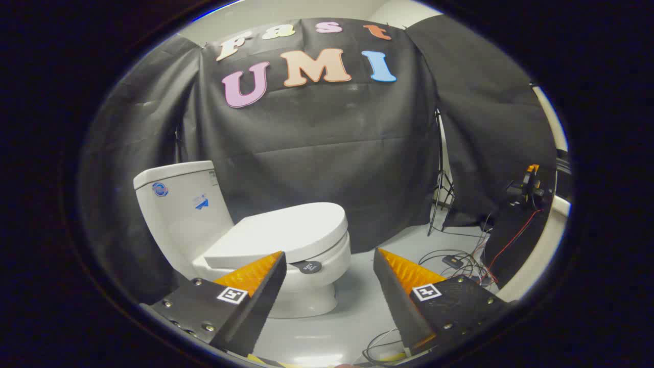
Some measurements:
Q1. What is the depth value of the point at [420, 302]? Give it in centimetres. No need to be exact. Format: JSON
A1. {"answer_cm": 6}

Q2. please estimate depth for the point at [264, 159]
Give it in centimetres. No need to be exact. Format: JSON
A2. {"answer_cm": 80}

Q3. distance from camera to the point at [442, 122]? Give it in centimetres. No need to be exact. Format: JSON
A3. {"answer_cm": 77}

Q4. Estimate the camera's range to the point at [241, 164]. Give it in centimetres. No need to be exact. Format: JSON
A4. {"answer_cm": 80}

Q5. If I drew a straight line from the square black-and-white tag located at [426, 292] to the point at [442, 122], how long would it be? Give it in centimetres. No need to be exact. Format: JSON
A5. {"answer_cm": 109}

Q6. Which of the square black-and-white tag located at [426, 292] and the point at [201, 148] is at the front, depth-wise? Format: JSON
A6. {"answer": "square black-and-white tag located at [426, 292]"}

